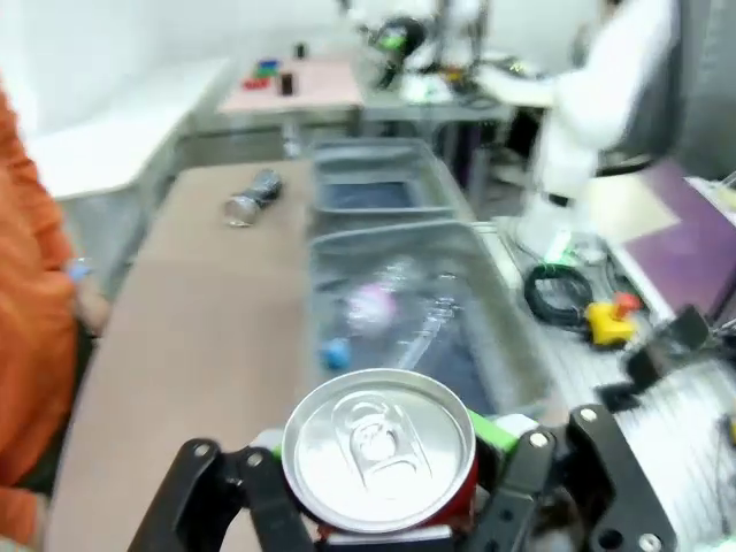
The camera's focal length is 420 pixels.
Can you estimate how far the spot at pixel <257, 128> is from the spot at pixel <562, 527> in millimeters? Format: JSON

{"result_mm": 3315}

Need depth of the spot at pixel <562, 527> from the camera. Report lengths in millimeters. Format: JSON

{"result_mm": 324}

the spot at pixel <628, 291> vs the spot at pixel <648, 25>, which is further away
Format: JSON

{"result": "spot at pixel <628, 291>"}

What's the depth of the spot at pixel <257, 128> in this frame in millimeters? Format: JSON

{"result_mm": 3095}

